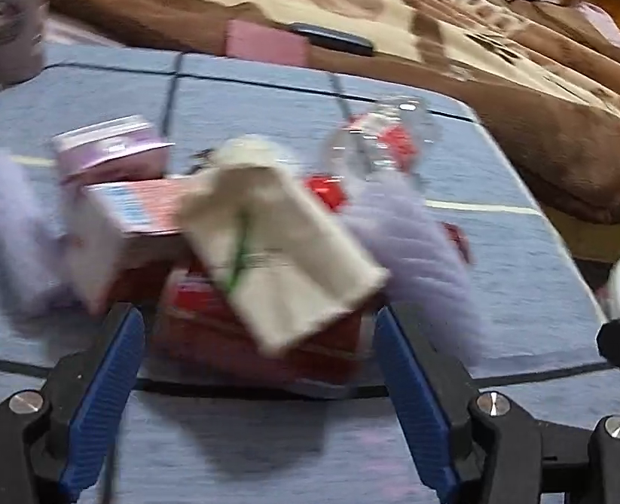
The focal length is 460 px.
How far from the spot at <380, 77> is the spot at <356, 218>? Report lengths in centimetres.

50.5

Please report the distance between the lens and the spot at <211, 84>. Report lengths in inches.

15.8

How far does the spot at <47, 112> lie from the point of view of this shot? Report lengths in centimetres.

31.5

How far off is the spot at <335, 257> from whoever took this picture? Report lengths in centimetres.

17.9

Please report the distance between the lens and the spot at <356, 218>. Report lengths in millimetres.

200

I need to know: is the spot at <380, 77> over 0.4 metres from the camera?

yes

